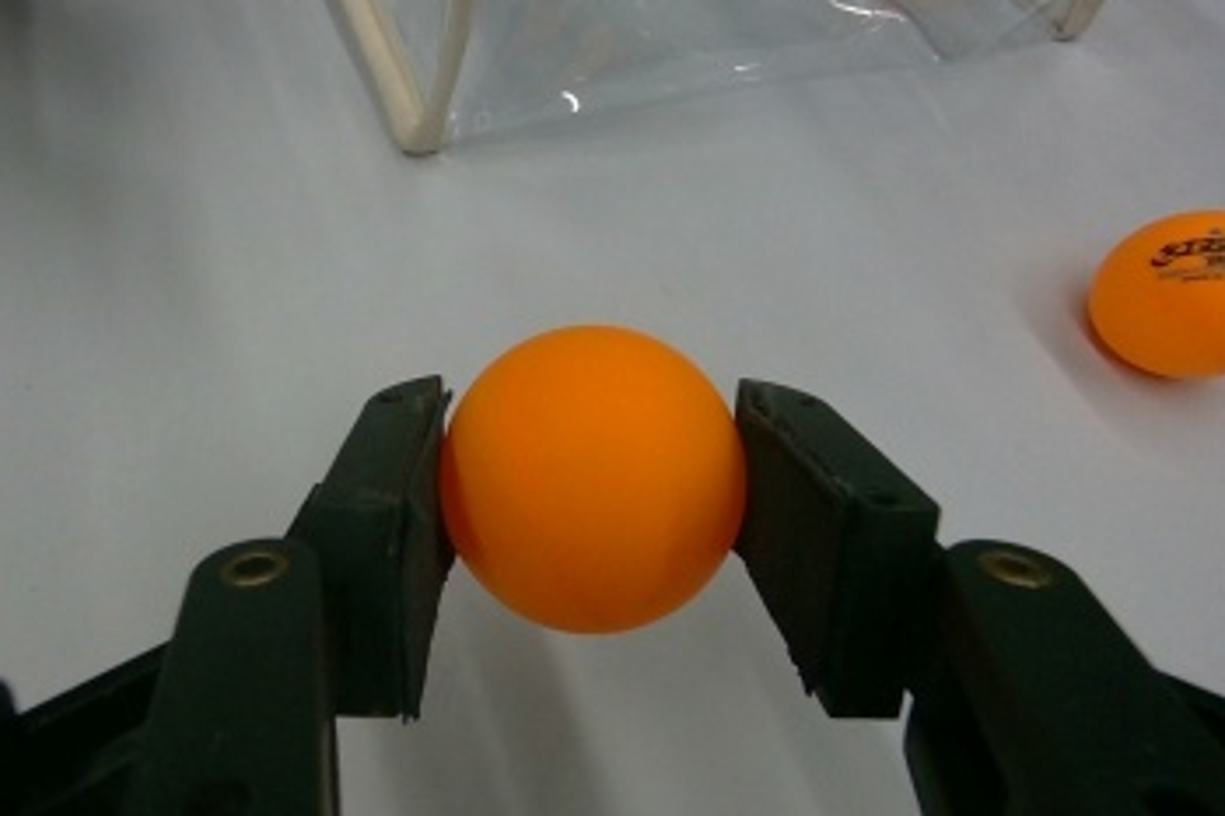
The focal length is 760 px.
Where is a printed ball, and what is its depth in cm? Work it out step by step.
Position in the image: (1188, 295)
Edges: (1174, 215), (1174, 379)
Apparent span = 379 − 215 = 164 px
Actual span ≈ 3.9 cm
Distance from the camera = focal length × actual span ÷ apparent span = 760 × 3.9 ÷ 164 = 18.1 cm
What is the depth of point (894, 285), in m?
0.198
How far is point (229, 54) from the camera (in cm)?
21.4
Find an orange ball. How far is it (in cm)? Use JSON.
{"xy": [593, 478], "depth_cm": 7.4}
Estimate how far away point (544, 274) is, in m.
0.187
